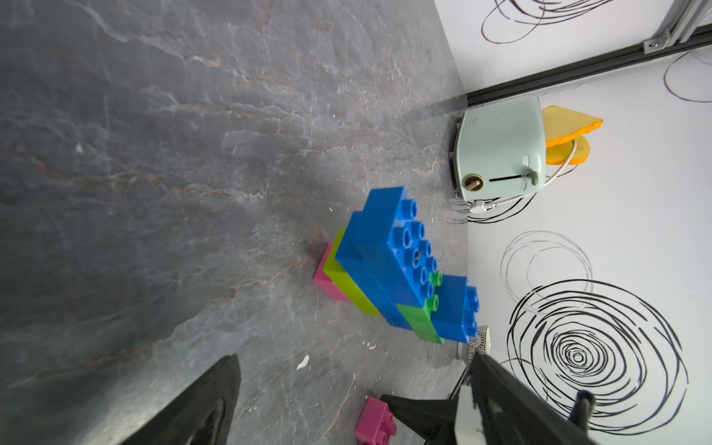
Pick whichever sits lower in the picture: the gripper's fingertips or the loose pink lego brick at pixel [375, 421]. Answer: the loose pink lego brick at pixel [375, 421]
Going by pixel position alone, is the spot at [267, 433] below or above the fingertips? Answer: below
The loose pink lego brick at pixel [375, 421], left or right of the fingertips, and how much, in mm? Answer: right by 20 millimetres
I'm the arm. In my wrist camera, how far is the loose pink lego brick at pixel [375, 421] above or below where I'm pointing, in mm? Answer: down by 159 millimetres
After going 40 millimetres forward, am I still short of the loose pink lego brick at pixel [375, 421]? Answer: yes
